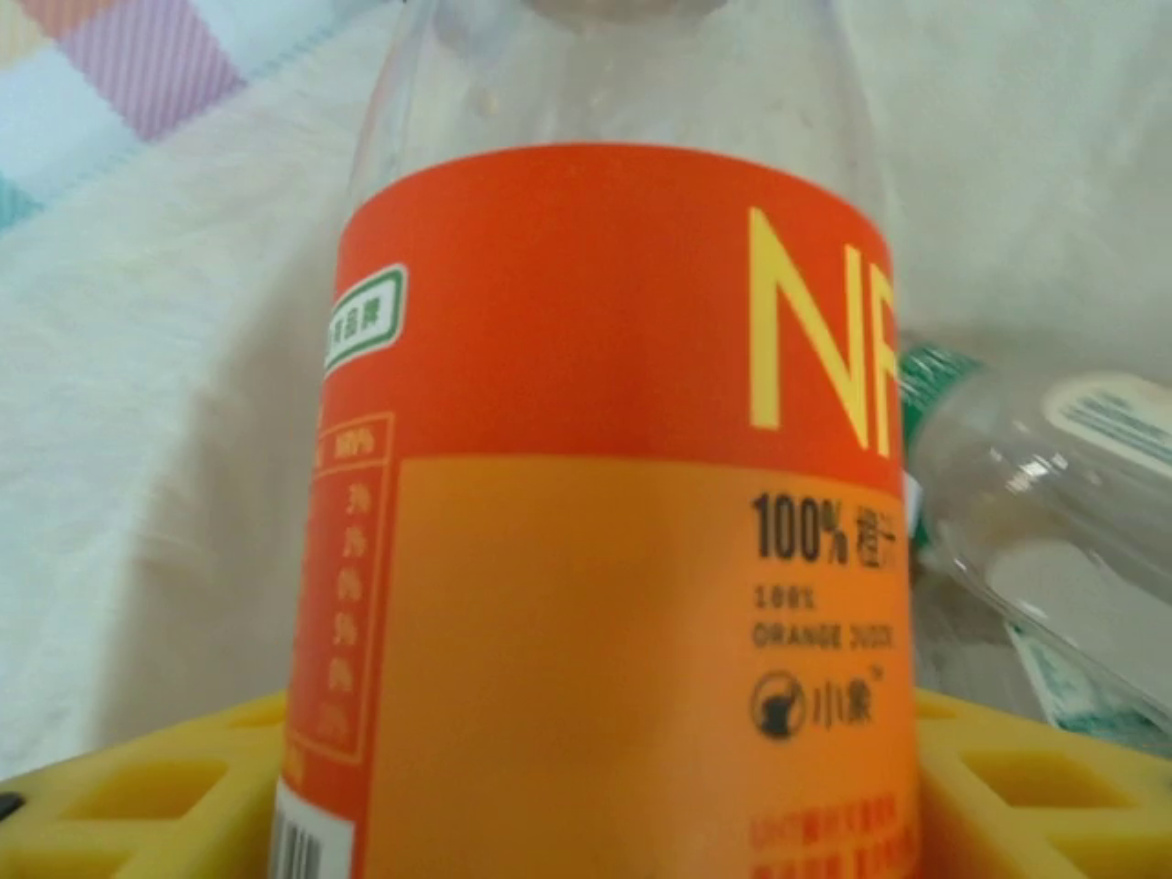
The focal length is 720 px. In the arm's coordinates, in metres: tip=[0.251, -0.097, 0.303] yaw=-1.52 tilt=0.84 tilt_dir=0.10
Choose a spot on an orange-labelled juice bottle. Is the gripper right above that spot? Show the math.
Orange-labelled juice bottle: at (605, 513)
Going straight down, the gripper lands at: (588, 713)
Offset right in the image ≈ 0.004 m
Offset up in the image ≈ 0.013 m
Image right, in the arm's axes = (cos(yaw), sin(yaw)) = (cos(-1.52), sin(-1.52)) = (0.051, -0.999)
Image up, in the arm's axes = (-sin(yaw), cos(yaw)) = (0.999, 0.051)
Move = offset right × image right + offset up × image up = 0.004 × (0.051, -0.999) + 0.013 × (0.999, 0.051) = (0.013, -0.003) m
Target = tip + move = (0.251, -0.097) + (0.013, -0.003) = (0.264, -0.100) m
Distance to move = √(0.013² + (-0.003)²) = 0.013 m
Lined up (within 0.02 m)? 0.013 < 0.02, so yes
